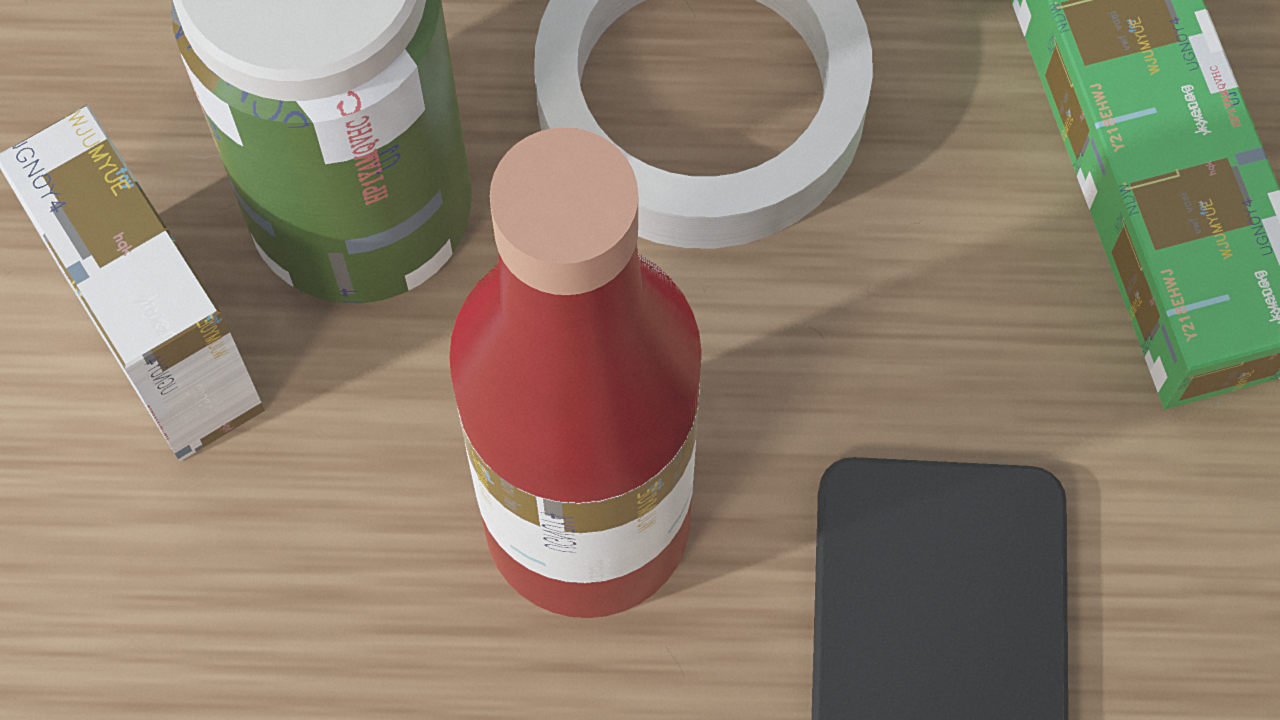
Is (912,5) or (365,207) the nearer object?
(365,207)

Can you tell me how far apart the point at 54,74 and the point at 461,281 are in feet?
0.479

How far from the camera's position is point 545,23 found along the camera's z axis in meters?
0.735

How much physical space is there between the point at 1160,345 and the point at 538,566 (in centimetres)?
19.5

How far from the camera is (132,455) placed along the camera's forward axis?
71.3 cm

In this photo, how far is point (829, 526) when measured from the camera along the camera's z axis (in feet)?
2.286

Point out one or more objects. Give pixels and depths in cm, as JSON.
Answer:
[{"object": "bottle", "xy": [577, 384], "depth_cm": 54.1}]

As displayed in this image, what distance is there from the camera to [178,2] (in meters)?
0.597

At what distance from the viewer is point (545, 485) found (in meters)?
0.578

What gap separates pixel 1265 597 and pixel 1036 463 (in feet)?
0.247

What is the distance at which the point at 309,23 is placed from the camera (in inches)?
23.39

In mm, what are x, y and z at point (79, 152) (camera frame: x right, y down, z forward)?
(-152, -56, 656)

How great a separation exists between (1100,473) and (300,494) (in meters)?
0.234

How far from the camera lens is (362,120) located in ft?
2.012

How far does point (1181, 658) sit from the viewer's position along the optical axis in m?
0.692

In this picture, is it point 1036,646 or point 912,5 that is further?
point 912,5

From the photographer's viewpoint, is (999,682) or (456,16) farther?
(456,16)

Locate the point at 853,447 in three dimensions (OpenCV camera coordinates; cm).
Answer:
(6.3, 2.6, 71.4)
